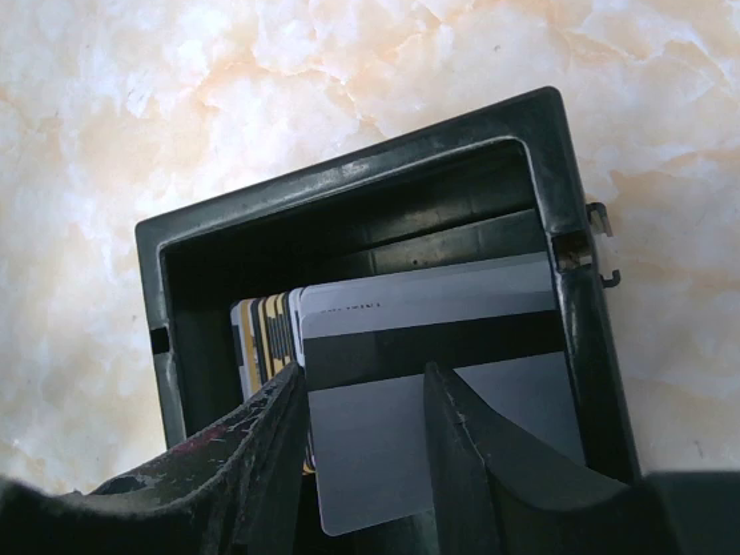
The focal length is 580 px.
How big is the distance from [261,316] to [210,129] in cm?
12.4

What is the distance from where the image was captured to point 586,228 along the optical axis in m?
0.119

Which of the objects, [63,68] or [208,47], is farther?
[63,68]

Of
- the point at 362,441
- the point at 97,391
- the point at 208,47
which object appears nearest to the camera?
the point at 362,441

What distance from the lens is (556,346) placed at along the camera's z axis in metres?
0.138

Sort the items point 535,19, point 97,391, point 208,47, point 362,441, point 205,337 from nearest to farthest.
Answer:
point 362,441, point 205,337, point 535,19, point 208,47, point 97,391

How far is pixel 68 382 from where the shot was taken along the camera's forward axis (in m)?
0.287

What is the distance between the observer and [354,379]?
0.461ft

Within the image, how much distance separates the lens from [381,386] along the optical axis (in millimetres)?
141

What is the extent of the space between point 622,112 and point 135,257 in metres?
0.214

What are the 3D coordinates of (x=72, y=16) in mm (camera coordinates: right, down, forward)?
(-149, -130, 292)

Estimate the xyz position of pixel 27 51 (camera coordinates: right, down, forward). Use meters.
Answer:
(-0.179, -0.118, 0.305)

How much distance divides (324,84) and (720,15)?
0.454 feet

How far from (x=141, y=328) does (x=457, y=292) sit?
0.591ft

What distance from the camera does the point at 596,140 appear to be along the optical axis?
189 mm

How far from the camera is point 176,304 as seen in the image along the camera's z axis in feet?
0.531

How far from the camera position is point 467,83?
0.207 m

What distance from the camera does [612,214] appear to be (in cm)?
18.6

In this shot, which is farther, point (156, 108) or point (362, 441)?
point (156, 108)

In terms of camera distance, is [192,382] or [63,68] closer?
[192,382]

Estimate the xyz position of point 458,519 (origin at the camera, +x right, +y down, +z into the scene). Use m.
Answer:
(0.014, 0.038, 0.090)

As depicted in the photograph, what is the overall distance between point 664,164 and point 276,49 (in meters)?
0.157

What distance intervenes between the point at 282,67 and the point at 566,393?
175mm
